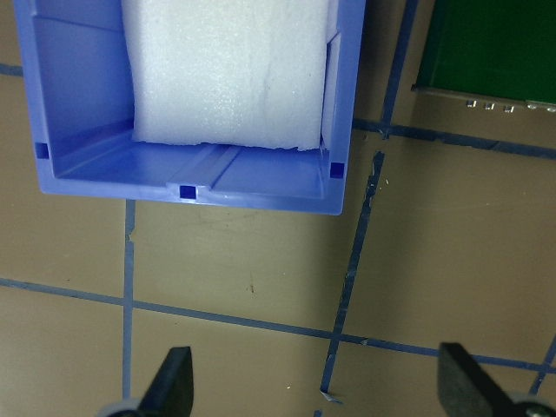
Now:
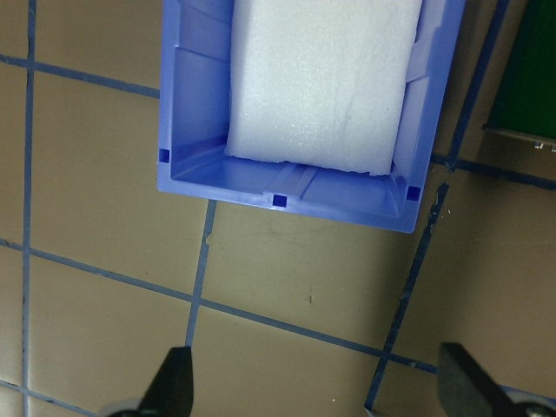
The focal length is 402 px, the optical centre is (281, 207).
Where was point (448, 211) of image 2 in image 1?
[386, 181]
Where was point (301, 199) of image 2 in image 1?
[213, 188]
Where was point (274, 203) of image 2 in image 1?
[181, 196]
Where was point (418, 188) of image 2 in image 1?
[341, 164]
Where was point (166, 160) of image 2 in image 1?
[45, 155]
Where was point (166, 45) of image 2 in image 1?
[20, 13]
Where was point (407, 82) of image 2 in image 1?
[328, 43]
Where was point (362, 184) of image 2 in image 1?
[290, 161]
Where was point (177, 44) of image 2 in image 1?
[35, 12]
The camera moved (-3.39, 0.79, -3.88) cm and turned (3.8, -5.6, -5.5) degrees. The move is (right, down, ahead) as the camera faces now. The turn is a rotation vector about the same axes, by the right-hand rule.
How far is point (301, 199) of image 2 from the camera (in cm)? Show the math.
Match in image 1: (213, 188)
Lens distortion: small
Corrected for the turn = (213, 188) rotated by (-3.8, 5.6, 5.5) degrees = (254, 210)
Shift in x = 254 - 301 = -47 px
Pixels from centre = 254 - 281 = -27 px
Depth = (focal length * move right - pixels from centre * move ahead) / shift = (402 * (-3.39) - (-27) * (-3.88)) / (-47) = (-1362.78 - 104.76) / (-47) = -1467.54 / (-47) = 31.2 cm
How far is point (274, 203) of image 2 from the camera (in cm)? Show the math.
Match in image 1: (181, 196)
Lens distortion: small
Corrected for the turn = (181, 196) rotated by (-3.8, 5.6, 5.5) degrees = (222, 215)
Shift in x = 222 - 274 = -52 px
Pixels from centre = 222 - 281 = -59 px
Depth = (focal length * move right - pixels from centre * move ahead) / shift = (402 * (-3.39) - (-59) * (-3.88)) / (-52) = (-1362.78 - 228.92) / (-52) = -1591.7 / (-52) = 30.6 cm
